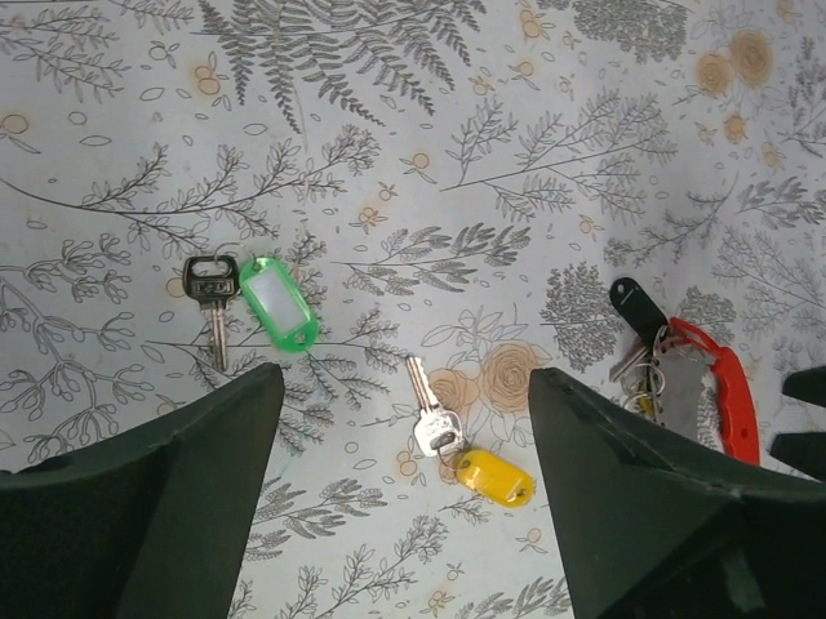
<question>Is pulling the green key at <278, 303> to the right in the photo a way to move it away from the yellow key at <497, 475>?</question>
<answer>No.</answer>
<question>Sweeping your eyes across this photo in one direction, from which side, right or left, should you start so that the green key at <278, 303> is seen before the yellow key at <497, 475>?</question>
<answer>Left.</answer>
